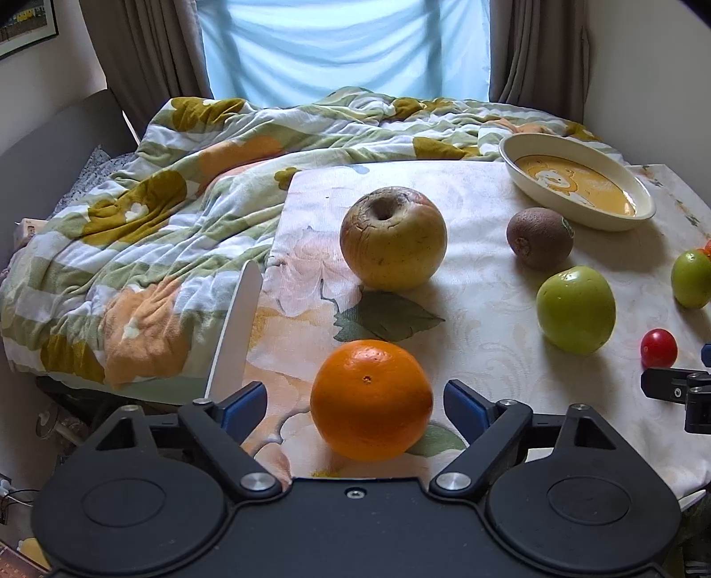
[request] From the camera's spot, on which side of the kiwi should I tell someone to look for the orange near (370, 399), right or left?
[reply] left
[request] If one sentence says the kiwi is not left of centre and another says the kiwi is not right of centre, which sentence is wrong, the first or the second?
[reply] the second
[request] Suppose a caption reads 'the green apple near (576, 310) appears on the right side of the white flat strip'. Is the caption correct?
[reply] yes
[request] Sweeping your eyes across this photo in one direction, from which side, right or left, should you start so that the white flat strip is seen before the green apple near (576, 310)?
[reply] left
